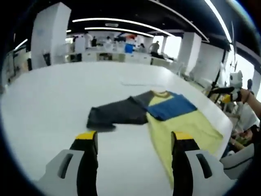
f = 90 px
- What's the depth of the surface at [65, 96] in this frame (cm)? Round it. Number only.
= 31
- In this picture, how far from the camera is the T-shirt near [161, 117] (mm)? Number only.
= 306
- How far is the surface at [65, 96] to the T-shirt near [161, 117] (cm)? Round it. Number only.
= 42
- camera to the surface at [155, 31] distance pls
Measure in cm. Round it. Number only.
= 494
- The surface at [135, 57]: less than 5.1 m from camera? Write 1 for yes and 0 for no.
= 1
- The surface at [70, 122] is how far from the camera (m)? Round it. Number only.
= 0.21
